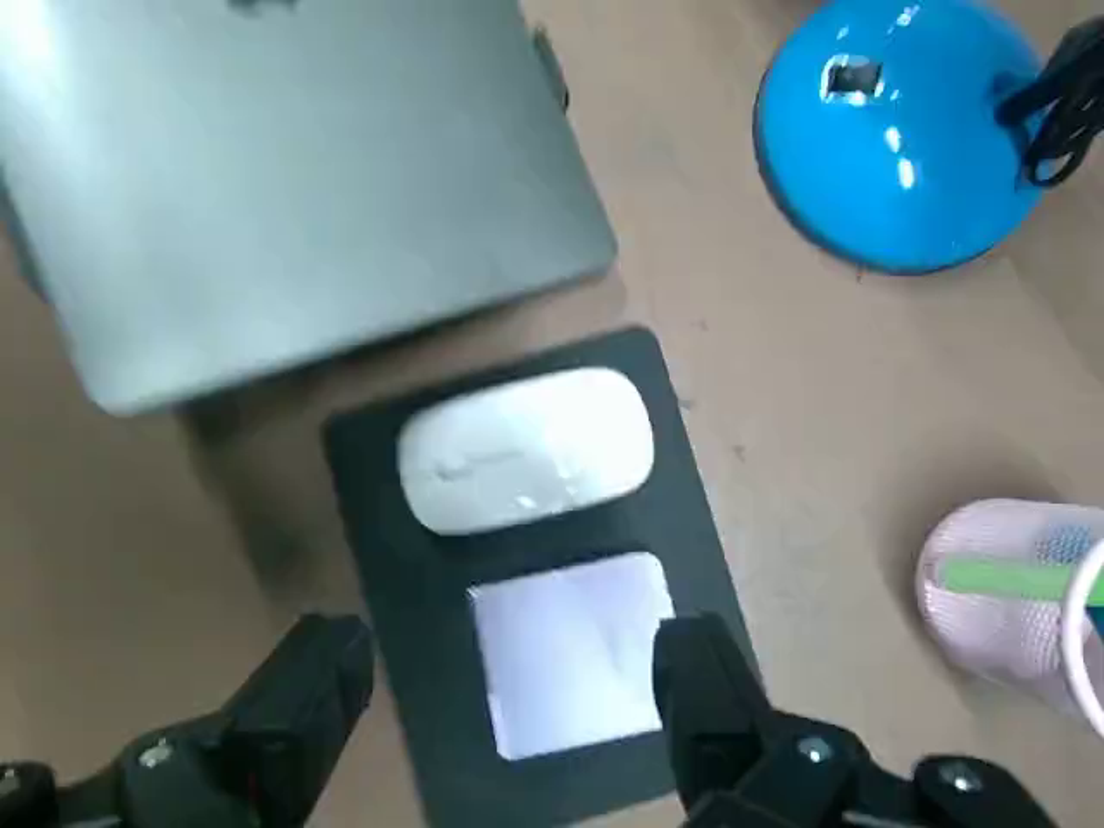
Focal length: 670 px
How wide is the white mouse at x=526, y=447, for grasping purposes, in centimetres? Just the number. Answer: 5.9
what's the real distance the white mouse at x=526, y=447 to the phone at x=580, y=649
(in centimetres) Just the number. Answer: 9.0
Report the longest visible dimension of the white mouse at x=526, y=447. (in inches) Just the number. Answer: 4.4
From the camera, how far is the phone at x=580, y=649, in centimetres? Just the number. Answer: 28.7
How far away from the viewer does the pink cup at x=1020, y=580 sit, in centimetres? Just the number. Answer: 24.2
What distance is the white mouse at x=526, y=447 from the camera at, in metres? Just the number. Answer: 0.285
